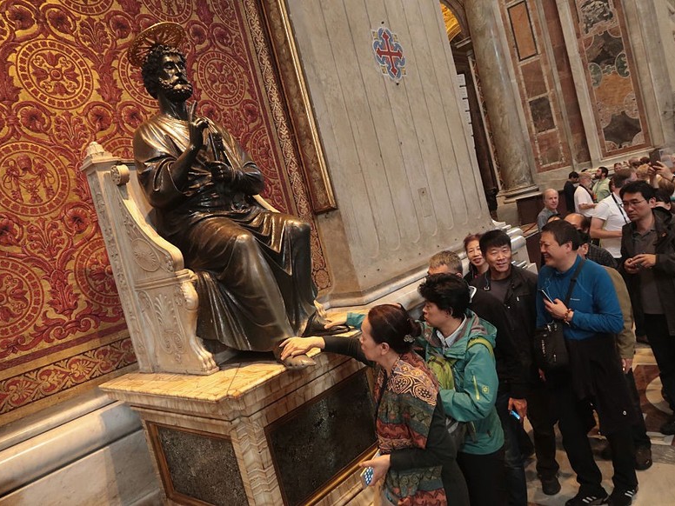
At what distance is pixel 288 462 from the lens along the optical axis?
1986 millimetres

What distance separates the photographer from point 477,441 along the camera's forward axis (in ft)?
6.04

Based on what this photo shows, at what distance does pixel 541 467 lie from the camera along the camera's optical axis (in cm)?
255

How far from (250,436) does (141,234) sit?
1.09m

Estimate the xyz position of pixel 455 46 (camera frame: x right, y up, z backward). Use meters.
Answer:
(3.14, 5.51, -12.54)

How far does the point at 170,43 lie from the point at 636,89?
972 cm

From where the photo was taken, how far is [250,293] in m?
2.09

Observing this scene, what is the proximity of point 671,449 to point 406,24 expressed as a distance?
152 inches

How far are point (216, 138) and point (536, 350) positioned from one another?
1932 mm

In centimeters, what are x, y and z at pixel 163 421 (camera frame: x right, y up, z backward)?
(-83, -80, -222)

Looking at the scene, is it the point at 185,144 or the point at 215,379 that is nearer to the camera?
the point at 215,379

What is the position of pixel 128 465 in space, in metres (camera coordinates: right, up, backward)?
(-1.14, -1.15, -2.52)

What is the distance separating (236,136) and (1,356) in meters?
2.04

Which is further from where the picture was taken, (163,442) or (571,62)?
(571,62)

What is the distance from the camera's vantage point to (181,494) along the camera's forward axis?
2295 millimetres

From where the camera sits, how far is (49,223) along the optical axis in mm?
2644

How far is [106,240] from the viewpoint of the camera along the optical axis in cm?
247

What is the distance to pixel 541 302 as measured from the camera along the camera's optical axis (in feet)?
7.87

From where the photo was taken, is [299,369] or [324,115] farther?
[324,115]

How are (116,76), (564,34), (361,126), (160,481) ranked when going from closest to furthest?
(160,481)
(116,76)
(361,126)
(564,34)

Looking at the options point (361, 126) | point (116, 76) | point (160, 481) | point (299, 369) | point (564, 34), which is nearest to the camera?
point (299, 369)

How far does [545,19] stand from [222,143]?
9.69 metres

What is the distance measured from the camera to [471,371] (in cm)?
174
